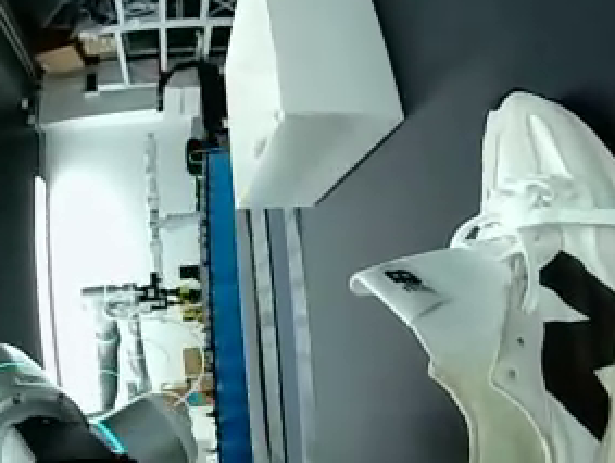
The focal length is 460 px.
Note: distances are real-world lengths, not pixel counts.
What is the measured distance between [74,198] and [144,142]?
3.116 ft

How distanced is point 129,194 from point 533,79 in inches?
182.31

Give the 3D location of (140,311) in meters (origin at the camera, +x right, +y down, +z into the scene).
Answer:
(-0.674, 0.309, 1.737)

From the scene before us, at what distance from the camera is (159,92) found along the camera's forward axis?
3852 millimetres

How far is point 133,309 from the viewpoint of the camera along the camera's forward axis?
1657 millimetres

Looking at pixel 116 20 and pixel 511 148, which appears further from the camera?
pixel 116 20

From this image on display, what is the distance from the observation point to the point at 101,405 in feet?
4.538

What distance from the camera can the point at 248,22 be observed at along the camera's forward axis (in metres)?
0.641

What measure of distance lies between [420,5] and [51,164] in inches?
195.57

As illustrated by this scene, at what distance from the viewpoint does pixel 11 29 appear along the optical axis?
3.610 metres

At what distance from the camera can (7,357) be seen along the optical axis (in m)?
0.326

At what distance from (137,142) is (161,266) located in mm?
1506

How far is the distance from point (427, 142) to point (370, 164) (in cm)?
14.2

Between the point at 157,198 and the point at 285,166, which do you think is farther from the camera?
the point at 157,198

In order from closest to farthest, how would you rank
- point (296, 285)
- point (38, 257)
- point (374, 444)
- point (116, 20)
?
1. point (374, 444)
2. point (296, 285)
3. point (116, 20)
4. point (38, 257)

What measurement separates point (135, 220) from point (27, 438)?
4515 millimetres

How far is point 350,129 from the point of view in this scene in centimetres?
52.2

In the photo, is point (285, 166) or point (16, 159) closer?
point (285, 166)

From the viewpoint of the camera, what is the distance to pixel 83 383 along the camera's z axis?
13.538ft

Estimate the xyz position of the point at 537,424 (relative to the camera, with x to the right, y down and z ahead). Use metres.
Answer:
(0.116, 0.085, 0.189)

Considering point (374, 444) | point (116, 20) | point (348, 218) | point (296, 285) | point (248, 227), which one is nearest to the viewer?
point (374, 444)

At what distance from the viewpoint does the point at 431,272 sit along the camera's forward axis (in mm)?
215

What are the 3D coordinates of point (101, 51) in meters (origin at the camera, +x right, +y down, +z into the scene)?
(-2.028, -2.029, 4.223)
